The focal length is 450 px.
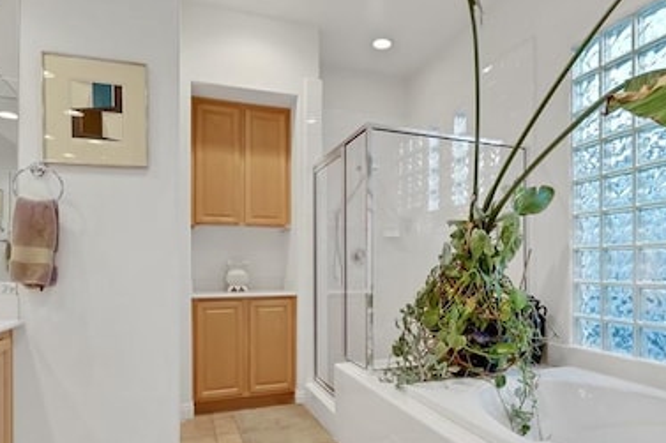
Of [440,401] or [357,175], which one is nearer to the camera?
[440,401]

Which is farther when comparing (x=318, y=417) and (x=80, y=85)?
(x=318, y=417)

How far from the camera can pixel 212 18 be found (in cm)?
327

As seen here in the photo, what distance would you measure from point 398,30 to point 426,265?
71.0 inches

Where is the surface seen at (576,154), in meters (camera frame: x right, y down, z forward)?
(1.31, -0.35, 2.34)

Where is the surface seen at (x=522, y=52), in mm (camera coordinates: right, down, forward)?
(1160, -1014, 2735)

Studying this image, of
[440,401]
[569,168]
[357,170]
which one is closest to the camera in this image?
[440,401]

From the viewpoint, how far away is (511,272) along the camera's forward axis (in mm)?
2664

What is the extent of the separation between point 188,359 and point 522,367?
2170 mm

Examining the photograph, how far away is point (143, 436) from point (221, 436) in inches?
36.2

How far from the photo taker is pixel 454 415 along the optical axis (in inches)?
59.3

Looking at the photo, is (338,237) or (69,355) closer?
(69,355)

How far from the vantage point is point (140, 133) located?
1.96m

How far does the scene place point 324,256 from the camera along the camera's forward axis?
3231mm

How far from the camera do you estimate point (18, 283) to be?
5.71 ft

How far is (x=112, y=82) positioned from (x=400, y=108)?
9.11 feet

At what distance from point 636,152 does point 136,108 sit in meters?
2.21

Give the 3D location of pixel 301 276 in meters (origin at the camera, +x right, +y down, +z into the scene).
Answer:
(-0.22, 0.42, 3.34)

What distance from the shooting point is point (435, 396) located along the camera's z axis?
170cm

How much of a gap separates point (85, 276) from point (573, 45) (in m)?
2.58

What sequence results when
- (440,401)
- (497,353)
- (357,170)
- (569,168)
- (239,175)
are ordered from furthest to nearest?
(239,175)
(357,170)
(569,168)
(497,353)
(440,401)

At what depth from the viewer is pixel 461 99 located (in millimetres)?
3400

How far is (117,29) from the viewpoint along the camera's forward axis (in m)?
2.00
